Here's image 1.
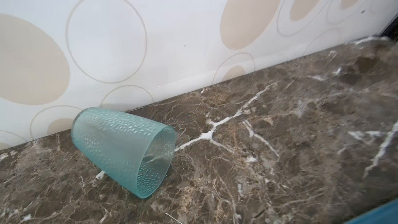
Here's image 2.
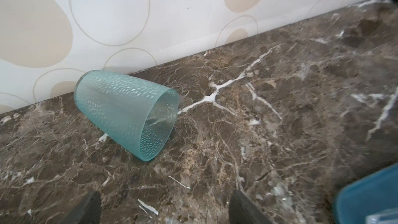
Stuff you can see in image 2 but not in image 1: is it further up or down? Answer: down
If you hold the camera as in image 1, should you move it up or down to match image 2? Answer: down
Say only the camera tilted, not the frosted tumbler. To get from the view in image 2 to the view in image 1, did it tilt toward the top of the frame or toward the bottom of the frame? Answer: toward the top of the frame
